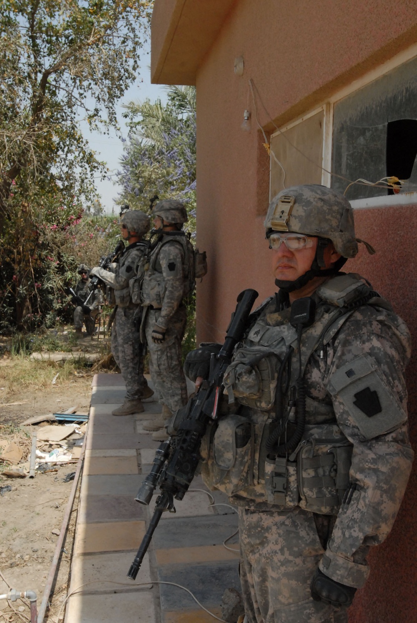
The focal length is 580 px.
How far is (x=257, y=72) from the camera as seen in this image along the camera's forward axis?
374 centimetres

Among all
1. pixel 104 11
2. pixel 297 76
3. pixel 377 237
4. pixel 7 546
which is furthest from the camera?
pixel 104 11

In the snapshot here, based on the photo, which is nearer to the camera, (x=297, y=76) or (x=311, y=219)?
(x=311, y=219)

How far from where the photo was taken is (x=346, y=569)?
4.95 feet

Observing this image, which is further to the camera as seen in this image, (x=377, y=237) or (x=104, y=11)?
(x=104, y=11)

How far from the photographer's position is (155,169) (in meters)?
12.3

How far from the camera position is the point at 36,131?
9.05 m

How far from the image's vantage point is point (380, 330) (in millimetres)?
1635

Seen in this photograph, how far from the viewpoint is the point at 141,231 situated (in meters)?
5.71

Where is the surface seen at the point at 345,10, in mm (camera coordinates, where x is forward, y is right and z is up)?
(2352, 555, 1220)

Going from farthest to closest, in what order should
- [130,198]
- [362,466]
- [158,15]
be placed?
[130,198] → [158,15] → [362,466]

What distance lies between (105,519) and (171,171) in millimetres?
9786

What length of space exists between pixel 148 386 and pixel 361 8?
503 cm

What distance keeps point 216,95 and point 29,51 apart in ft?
18.0

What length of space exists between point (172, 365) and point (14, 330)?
707 cm

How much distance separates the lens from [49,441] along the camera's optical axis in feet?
18.6

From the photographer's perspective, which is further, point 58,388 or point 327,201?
point 58,388

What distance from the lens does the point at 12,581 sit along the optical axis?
329 cm

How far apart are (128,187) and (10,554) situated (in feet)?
34.4

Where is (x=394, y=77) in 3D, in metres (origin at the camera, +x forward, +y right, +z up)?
(2.17, 0.70, 0.87)

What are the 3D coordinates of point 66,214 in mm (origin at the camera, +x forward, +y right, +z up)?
(11250, -2745, 1880)

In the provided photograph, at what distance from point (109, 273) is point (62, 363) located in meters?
3.61

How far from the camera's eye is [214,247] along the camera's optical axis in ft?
17.4
